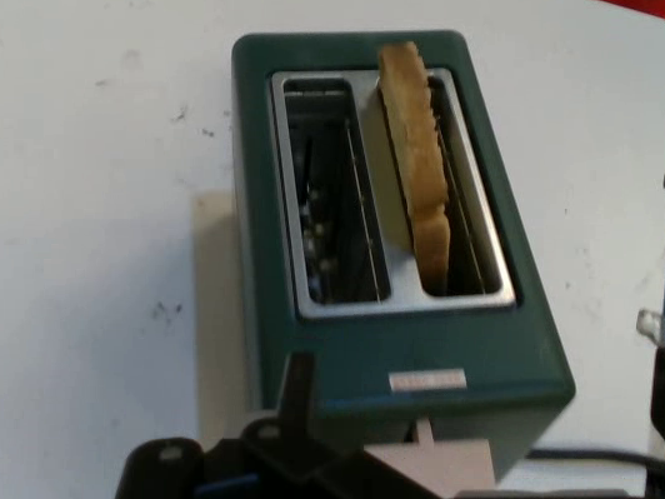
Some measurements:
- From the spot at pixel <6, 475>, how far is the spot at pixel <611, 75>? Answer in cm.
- The distance of the spot at pixel <6, 475> from the spot at pixel <611, 75> is about 53.2 cm.
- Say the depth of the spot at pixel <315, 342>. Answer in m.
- The distance between the lens and the spot at pixel <315, 342> is 0.297 m.
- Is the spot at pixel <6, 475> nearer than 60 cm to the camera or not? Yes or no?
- yes
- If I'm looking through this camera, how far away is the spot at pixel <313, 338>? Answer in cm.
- In camera coordinates, the spot at pixel <313, 338> has a depth of 29.7 cm.
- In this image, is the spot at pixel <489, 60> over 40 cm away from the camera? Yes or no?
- yes
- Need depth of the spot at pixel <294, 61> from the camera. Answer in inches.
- The distance between the lens and the spot at pixel <294, 61> is 15.0 in.
